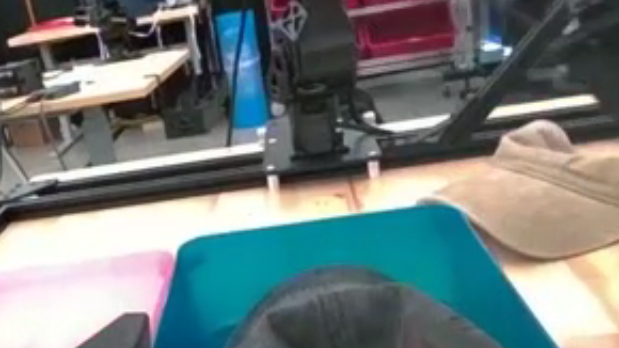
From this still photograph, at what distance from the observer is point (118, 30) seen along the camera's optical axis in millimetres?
3154

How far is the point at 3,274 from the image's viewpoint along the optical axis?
46.5 centimetres

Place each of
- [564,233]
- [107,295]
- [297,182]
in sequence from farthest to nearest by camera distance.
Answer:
[297,182] → [564,233] → [107,295]

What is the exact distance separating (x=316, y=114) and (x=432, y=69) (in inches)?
121.14

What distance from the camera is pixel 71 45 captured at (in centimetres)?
336.4

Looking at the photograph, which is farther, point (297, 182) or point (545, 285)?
point (297, 182)

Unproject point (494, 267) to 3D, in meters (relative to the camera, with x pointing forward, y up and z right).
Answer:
(0.387, -0.051, 0.098)

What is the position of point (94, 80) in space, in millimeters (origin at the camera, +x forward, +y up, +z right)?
(2233, 310, -710)

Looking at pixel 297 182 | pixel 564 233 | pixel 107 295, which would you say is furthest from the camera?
pixel 297 182

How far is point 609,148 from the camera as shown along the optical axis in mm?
767

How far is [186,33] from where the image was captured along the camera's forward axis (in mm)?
3513

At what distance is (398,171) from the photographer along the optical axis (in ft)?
2.528

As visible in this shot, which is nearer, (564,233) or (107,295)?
(107,295)

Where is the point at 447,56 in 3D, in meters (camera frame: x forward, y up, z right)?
(3.755, 0.599, 0.690)

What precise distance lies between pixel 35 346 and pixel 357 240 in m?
0.247

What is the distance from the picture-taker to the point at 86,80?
2.249 metres

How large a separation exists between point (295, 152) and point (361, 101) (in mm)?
115

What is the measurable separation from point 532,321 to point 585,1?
0.140m

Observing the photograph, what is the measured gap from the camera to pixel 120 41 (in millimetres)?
3187

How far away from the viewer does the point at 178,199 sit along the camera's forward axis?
0.780 m

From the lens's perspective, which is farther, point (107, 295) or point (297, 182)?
point (297, 182)

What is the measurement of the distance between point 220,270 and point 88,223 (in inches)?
12.65

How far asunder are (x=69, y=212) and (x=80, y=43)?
2791mm
